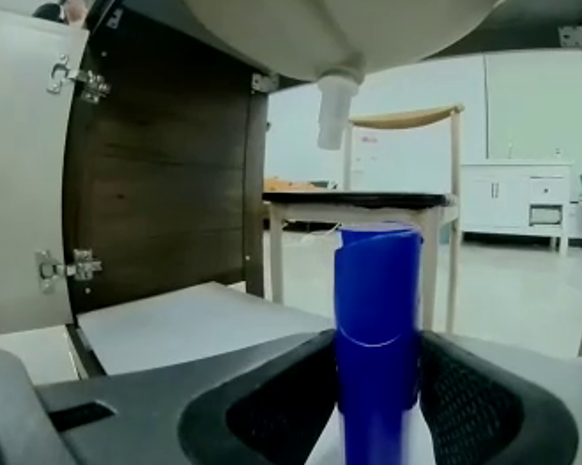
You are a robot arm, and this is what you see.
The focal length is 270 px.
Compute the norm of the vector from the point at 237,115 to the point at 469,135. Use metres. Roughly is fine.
About 2.63 metres apart.
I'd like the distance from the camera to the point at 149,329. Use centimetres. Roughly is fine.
Around 39 centimetres.
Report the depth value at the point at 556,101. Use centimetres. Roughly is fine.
Around 152 centimetres.
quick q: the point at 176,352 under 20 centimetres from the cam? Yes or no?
No
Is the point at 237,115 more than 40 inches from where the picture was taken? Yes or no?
No
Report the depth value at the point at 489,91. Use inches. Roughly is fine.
That's 78 inches.
